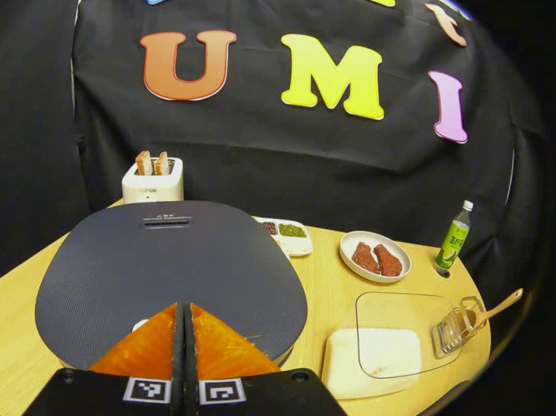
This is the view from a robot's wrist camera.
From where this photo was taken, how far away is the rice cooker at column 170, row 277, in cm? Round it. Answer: about 17 centimetres
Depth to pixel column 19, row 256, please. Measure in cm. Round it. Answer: about 54 centimetres
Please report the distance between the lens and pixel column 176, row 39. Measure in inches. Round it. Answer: about 24 inches
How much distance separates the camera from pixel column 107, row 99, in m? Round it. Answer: about 0.63 metres
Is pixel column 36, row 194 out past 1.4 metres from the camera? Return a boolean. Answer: false
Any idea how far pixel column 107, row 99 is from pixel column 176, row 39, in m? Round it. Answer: about 0.35 metres
